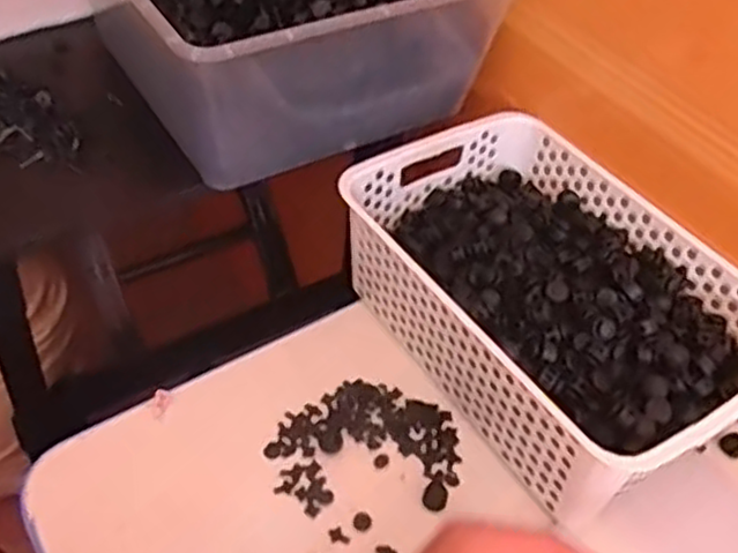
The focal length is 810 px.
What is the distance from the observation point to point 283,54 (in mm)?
529

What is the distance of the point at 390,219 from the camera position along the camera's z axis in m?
0.69

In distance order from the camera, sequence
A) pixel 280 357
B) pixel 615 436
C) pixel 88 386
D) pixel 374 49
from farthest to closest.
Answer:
1. pixel 88 386
2. pixel 280 357
3. pixel 374 49
4. pixel 615 436

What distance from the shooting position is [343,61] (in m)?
0.57

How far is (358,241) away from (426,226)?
6.7cm

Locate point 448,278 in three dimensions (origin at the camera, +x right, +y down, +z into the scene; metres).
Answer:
(0.060, 0.001, 0.616)

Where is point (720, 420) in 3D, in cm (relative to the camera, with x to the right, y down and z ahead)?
(21.4, 8.7, 50.6)

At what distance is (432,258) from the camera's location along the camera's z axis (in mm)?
634

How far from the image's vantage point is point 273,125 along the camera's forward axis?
58.5 cm

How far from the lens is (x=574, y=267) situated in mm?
625

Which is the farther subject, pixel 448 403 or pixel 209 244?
pixel 209 244

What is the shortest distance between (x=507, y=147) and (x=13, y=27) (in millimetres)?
466

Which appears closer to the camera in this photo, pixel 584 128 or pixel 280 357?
pixel 280 357

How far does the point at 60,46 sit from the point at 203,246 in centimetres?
22.6

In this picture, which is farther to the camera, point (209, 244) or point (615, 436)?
point (209, 244)

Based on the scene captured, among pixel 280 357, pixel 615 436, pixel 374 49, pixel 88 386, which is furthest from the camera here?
pixel 88 386

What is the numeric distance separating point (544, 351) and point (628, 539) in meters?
0.14

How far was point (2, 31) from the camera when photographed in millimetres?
731

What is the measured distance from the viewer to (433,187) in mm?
703

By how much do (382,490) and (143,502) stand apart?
6.40 inches

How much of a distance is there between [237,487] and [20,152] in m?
0.30

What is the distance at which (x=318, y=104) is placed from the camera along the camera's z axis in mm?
601

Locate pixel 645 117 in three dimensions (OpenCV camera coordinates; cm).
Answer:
(23.5, -13.7, 68.8)
